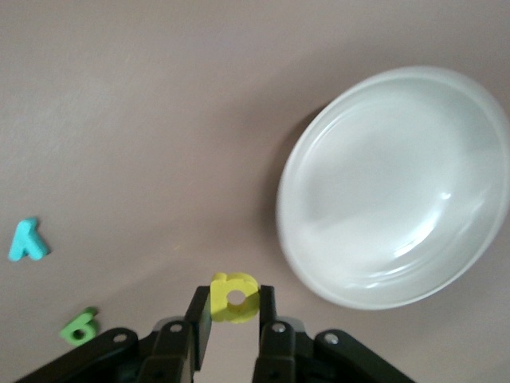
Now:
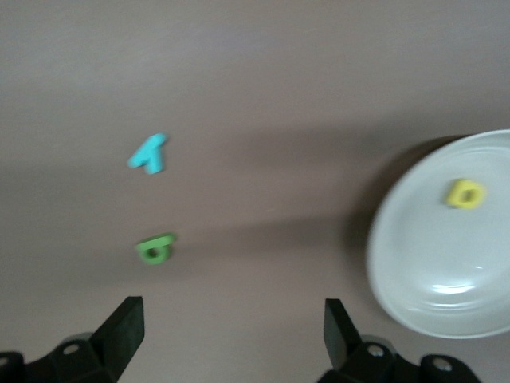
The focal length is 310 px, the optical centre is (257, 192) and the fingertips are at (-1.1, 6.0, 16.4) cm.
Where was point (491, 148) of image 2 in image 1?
[370, 103]
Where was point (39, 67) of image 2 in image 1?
out of view
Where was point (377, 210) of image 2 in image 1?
[276, 194]
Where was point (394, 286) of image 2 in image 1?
[323, 266]
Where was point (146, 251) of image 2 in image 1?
[72, 334]
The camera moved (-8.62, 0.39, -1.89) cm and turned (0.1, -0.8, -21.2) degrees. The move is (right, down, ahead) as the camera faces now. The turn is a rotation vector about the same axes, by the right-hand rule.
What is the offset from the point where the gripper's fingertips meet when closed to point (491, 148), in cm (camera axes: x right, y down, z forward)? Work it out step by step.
Match in image 1: (370, 103)
Lens distortion: small
Without the rotation = (370, 103) rotated by (-0.1, 0.8, 21.2) degrees = (399, 151)
Disparity in x = 399 - 491 = -92 px
Pixels from centre = 399 - 257 = 142 px
Depth = (focal length * move right - pixels from centre * move ahead) / disparity = (310 * (-8.62) - 142 * (-1.89)) / (-92) = (-2672.2 - (-268.38)) / (-92) = -2403.82 / (-92) = 26.1 cm
Right of the camera: about 20.0 cm
Down from the camera: about -3.8 cm
Offset = (right, down, depth) - fingertips = (20.0, -3.8, 26.1) - (-1.1, 6.0, 16.4) = (21.1, -9.8, 9.7) cm
Is that point where the fingertips would close? no
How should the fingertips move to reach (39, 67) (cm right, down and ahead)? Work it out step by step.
Match in image 1: out of view, so can't triangulate
Estimated depth: about 23.9 cm
Right of the camera: about -17.0 cm
Down from the camera: about -9.8 cm
Offset = (right, down, depth) - fingertips = (-17.0, -9.8, 23.9) - (-1.1, 6.0, 16.4) = (-15.9, -15.8, 7.5) cm
Is that point where the fingertips would close? no
